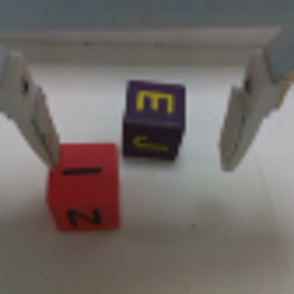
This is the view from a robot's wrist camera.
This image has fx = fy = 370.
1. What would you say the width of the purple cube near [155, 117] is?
About 3.3 centimeters
